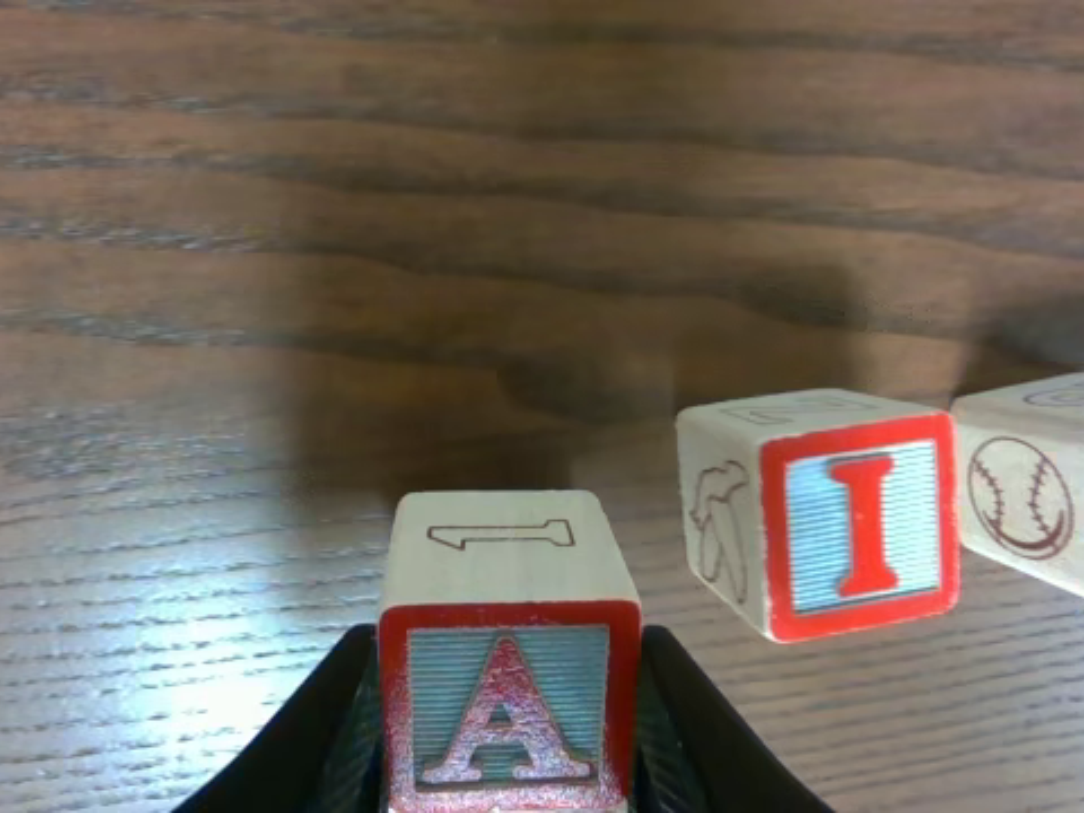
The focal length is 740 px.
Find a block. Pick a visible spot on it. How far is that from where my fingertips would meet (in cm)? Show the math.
Where the fingertips would meet: pixel (494, 667), depth ≈ 9.5 cm
Block: pixel (509, 628), depth ≈ 7.6 cm
Forward = object depth - fingertip depth = 7.6 - 9.5 = -1.9 cm
Right of the fingertips ≈ 0.2 cm
Down from the fingertips ≈ -1.1 cm
Straight-line distance = √(forward² + right² + down²) = √((-1.9)² + 0.2² + (-1.1)²) = 2.2 cm
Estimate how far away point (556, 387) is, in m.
0.124
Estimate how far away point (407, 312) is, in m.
0.119
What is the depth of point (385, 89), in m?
0.114
